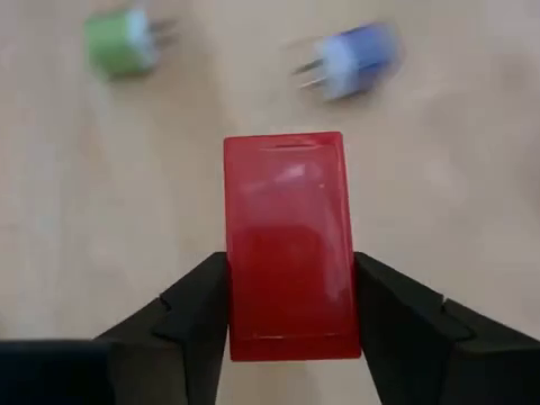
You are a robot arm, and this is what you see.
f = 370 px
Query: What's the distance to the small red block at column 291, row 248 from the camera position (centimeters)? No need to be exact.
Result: 10 centimeters
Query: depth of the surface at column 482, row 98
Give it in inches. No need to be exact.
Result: 9 inches
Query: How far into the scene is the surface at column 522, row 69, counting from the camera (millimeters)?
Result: 231 millimeters
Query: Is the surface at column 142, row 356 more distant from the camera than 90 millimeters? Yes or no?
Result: no
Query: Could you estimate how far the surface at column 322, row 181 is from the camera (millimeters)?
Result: 105 millimeters
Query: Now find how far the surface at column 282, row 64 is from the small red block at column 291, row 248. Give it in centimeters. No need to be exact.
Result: 16 centimeters
